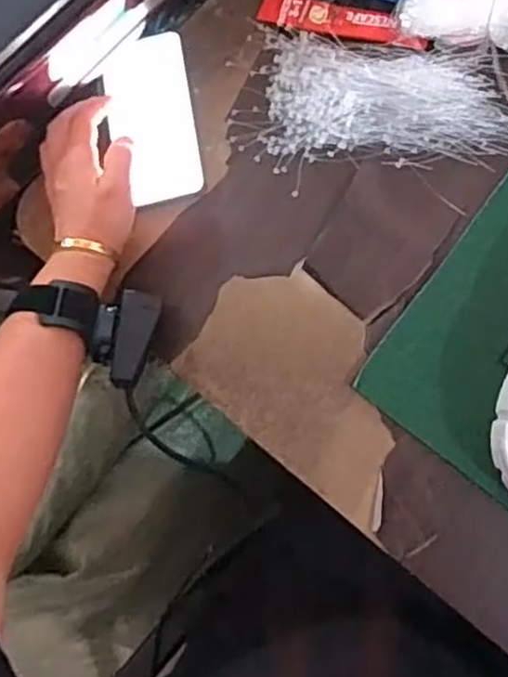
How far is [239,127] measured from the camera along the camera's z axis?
0.564m

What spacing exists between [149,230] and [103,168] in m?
0.064

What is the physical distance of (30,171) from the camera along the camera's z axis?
595 millimetres

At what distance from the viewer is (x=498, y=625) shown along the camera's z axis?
44.8cm

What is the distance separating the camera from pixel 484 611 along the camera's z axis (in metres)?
0.452

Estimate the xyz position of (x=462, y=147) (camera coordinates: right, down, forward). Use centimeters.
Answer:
(17.3, -16.0, 50.8)

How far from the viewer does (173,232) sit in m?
0.558

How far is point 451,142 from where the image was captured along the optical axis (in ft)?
1.671

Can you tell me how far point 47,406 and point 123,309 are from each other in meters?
0.093

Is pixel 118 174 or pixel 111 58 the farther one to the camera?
pixel 111 58

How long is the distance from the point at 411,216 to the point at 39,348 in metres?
0.282

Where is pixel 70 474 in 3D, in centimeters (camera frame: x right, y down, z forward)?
(-16.2, 12.1, 69.0)

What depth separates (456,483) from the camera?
46.7 cm

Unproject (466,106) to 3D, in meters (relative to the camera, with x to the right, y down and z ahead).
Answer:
(0.176, -0.194, 0.503)

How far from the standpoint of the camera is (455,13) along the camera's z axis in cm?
49.9

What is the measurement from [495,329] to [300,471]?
0.583 ft

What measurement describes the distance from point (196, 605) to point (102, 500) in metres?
0.144

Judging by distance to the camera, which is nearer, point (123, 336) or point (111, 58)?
point (123, 336)

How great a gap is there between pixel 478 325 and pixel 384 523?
0.516 feet

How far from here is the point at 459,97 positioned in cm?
50.4
